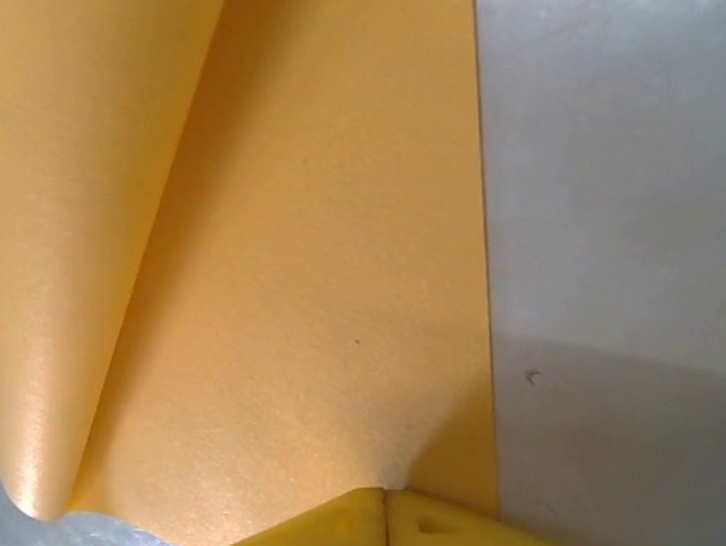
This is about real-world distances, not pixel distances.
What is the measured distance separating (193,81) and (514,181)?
3.7 cm

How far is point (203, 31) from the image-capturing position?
0.069 m

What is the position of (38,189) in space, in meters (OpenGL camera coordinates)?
(-0.038, 0.010, -0.079)

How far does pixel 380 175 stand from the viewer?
2.78 inches

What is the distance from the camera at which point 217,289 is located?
3.62 inches

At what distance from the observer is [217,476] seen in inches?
4.43

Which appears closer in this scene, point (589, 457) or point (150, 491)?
point (589, 457)

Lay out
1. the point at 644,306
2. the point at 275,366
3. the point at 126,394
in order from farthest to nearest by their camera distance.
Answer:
the point at 126,394
the point at 275,366
the point at 644,306

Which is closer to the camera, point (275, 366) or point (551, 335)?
point (551, 335)

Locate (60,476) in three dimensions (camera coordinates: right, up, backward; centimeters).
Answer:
(-5.5, -3.7, -12.3)

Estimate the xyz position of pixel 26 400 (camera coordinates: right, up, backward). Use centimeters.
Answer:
(-5.3, -2.0, -10.6)

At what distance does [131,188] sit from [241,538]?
0.067 metres

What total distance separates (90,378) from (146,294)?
0.017 metres

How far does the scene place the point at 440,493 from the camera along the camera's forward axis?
0.281ft

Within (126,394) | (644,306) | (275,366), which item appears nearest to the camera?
(644,306)

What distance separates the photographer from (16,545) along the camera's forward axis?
0.614ft

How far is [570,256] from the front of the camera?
64 millimetres

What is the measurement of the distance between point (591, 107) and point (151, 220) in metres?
0.056

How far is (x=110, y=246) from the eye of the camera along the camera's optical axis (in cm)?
8.5

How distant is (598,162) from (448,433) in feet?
0.124

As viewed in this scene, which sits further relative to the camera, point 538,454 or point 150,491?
point 150,491

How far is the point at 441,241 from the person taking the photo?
0.070m
